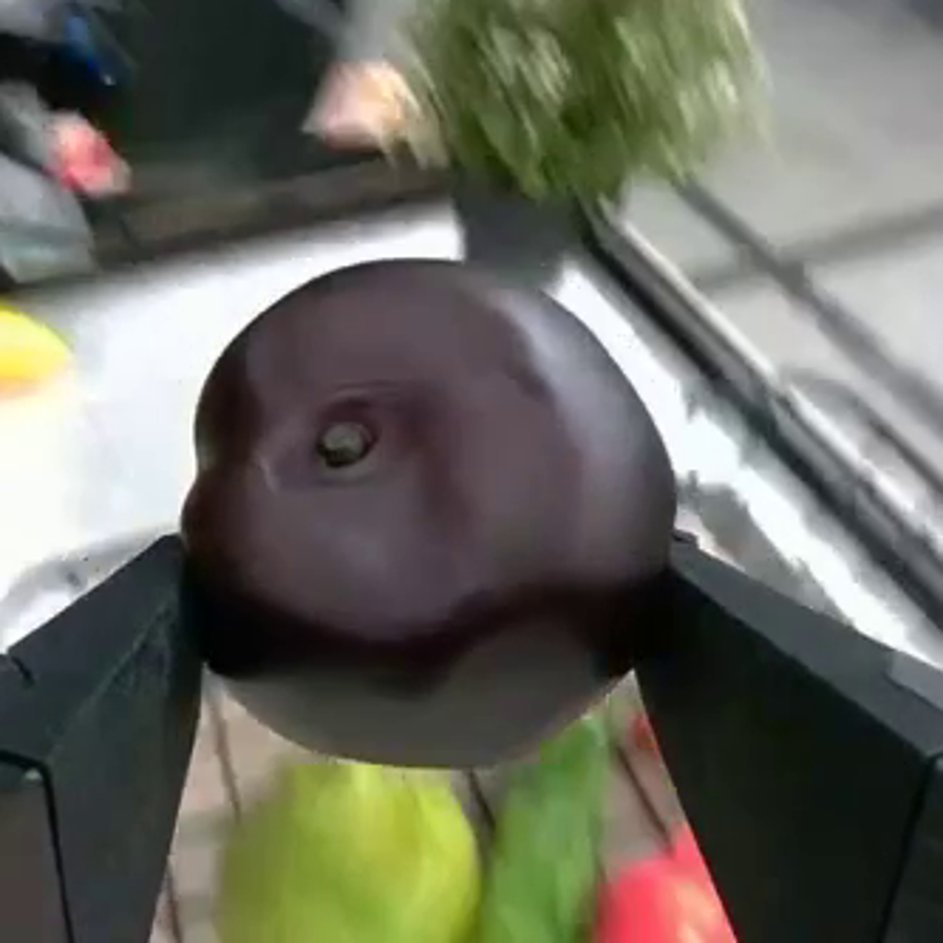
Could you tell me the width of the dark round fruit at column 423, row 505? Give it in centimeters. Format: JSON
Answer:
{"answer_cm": 5.1}
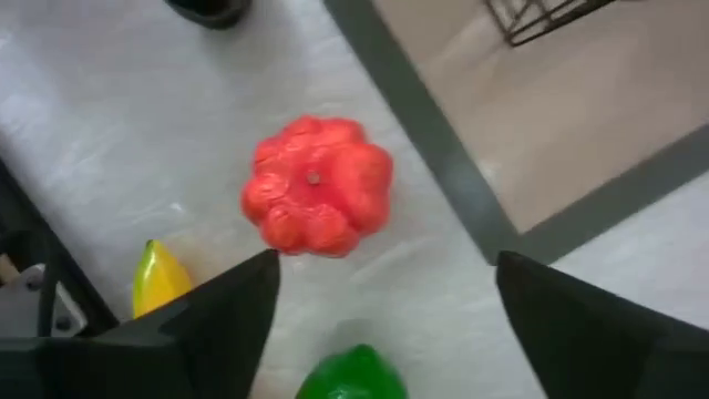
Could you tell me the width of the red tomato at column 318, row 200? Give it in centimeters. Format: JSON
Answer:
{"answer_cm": 6.8}
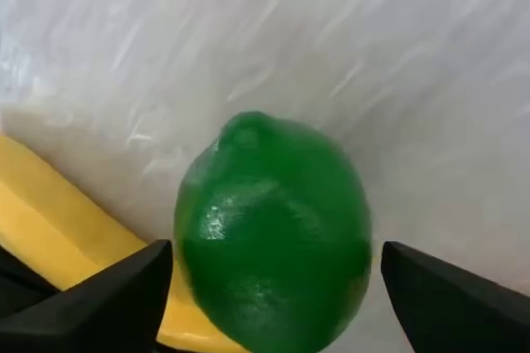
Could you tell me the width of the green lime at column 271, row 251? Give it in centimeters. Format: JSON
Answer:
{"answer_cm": 7.1}
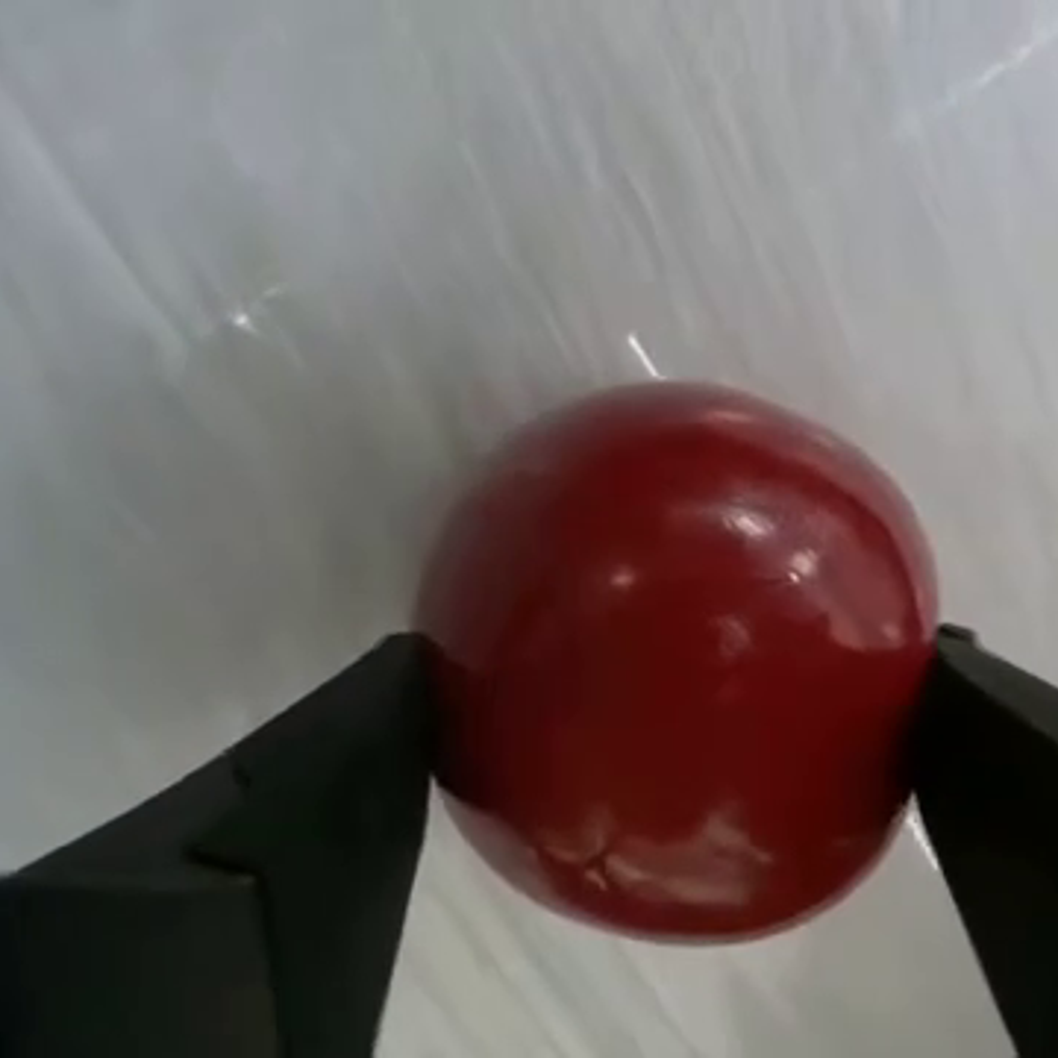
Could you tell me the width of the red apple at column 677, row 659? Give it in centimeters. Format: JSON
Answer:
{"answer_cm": 5.2}
